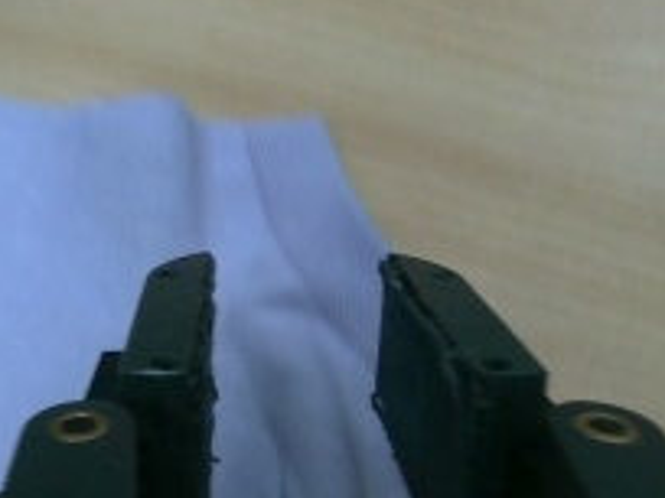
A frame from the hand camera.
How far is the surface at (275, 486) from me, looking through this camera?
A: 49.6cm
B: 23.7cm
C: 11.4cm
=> C
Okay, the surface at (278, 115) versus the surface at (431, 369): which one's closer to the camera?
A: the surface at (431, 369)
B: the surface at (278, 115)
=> A
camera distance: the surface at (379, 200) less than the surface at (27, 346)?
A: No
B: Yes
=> A
